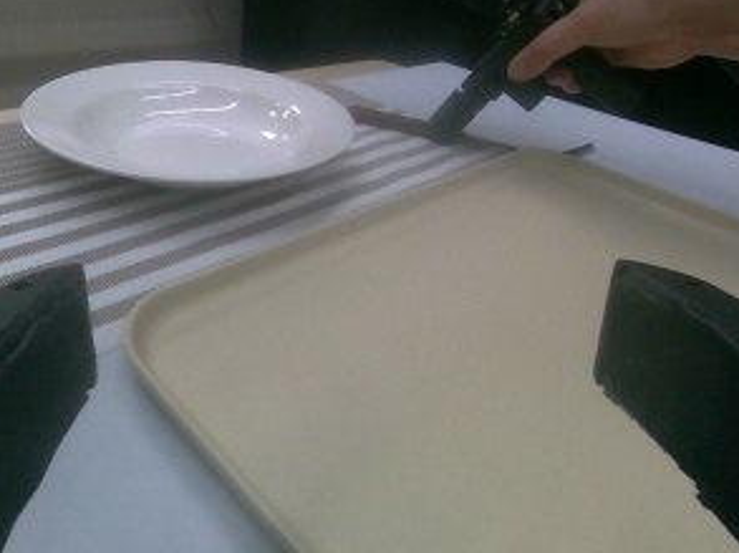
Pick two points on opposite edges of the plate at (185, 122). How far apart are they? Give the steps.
True size ≈ 20.9 cm
Edges: (21, 123), (354, 123)
Size in the image = 354 - 21 = 333 px
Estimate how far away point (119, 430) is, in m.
0.191
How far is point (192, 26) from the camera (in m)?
1.714
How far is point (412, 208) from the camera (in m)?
0.342
